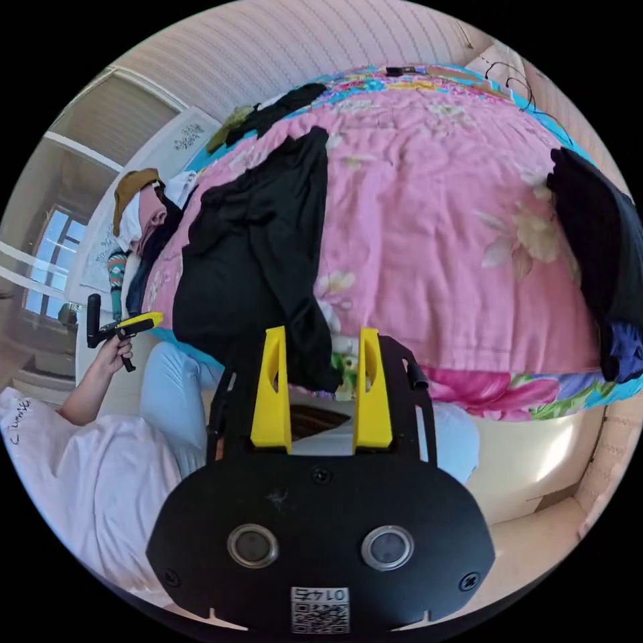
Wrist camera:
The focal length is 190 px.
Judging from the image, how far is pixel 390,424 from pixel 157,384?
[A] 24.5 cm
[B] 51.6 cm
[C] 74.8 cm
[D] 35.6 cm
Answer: [B] 51.6 cm
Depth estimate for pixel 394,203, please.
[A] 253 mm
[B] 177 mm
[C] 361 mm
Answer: [B] 177 mm
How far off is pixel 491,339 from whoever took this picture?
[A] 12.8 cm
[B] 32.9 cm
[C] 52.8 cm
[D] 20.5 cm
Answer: [A] 12.8 cm
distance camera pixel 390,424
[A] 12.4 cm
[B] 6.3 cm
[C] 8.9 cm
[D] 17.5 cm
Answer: [B] 6.3 cm
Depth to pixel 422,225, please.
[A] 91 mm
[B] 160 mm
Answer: [B] 160 mm
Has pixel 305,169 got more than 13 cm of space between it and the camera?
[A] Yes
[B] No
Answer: [A] Yes
